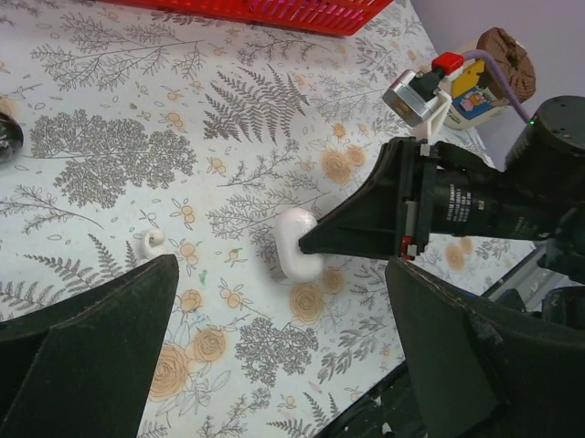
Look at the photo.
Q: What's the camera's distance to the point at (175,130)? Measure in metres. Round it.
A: ~0.34 metres
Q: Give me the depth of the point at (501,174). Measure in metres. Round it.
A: ~0.29 metres
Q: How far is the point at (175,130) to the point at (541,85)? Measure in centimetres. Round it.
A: ~61 centimetres
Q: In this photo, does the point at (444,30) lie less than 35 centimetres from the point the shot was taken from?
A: No
